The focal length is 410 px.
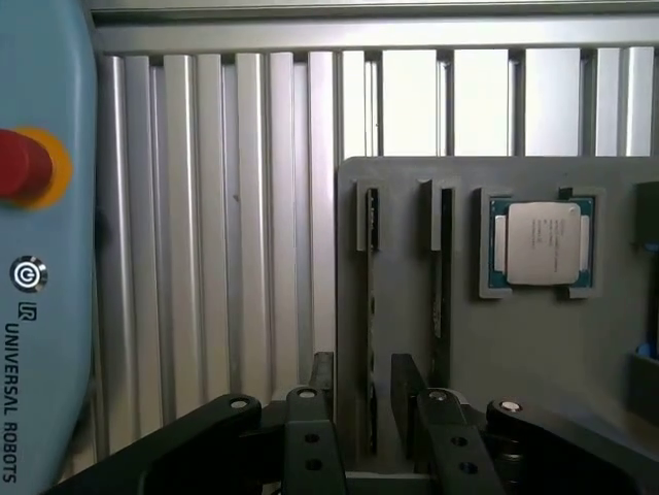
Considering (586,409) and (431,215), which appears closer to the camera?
(431,215)

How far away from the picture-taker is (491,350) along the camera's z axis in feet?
0.730

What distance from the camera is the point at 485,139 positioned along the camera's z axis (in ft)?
0.733

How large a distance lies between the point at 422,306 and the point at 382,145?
91 mm

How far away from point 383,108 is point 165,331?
0.177m

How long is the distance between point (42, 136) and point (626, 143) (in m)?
0.300

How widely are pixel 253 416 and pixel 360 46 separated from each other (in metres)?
0.199

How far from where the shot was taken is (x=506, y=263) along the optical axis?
0.679 feet

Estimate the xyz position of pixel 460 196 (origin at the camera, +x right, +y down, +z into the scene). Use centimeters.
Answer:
(7.1, -3.0, 21.7)

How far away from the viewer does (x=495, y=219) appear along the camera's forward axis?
207mm

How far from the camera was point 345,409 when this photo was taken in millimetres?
227

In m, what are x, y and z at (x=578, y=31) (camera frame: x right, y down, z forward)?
(0.137, -0.122, 0.221)

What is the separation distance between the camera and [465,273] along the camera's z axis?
220 mm

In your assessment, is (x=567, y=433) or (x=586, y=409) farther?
(x=586, y=409)

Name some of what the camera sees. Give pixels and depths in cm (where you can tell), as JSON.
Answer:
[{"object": "grey holder", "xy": [514, 350], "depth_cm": 22.2}, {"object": "ram", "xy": [371, 308]}, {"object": "processor chip", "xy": [541, 241], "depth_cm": 20.5}, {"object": "red stop button", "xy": [22, 165], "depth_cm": 16.7}, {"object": "ribbed aluminium table", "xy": [228, 237], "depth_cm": 23.1}]

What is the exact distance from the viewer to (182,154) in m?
0.226

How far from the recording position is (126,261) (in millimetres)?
230

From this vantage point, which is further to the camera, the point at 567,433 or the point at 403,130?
the point at 403,130
